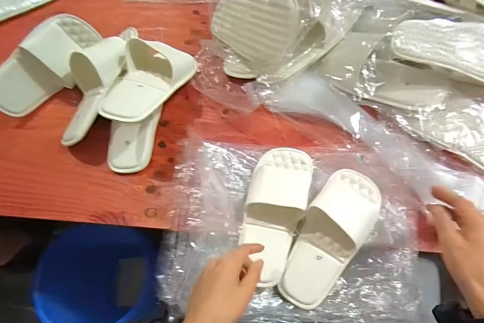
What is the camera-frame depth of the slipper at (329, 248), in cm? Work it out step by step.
Edge pixels: (368, 177), (286, 300)
Real size across the view: about 23.0 cm
Size in the image = sqrt((368 - 286)^2 + (300 - 177)^2) = 148 px
Focal length: about 300 px
Depth = focal length * real size / size in the image = 300 * 23.0 / 148 = 46.6 cm
